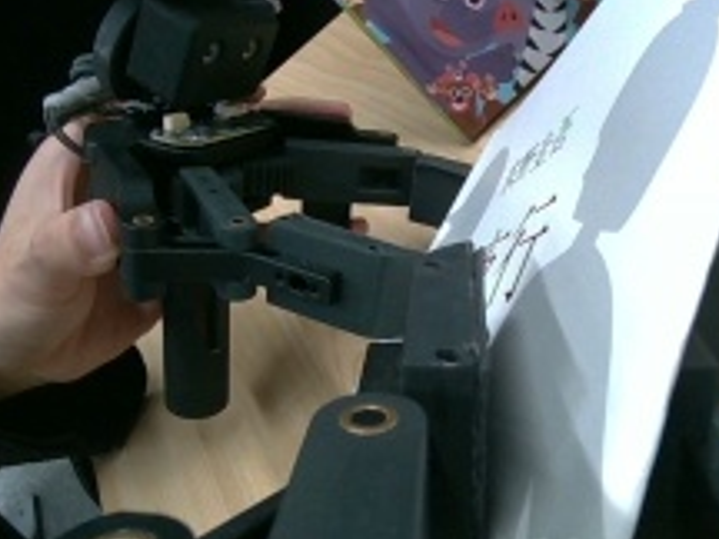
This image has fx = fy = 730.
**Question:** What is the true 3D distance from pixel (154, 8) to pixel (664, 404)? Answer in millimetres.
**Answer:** Around 205 mm.

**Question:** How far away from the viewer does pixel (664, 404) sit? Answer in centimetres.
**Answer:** Close to 6.3 cm.

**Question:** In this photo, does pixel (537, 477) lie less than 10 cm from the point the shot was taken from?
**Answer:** yes

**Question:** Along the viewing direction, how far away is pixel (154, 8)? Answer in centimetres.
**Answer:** Estimated at 22.5 cm.

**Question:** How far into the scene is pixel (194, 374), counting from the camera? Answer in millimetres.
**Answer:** Approximately 277 mm.

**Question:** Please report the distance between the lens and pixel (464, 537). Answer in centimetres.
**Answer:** Around 7.9 cm.

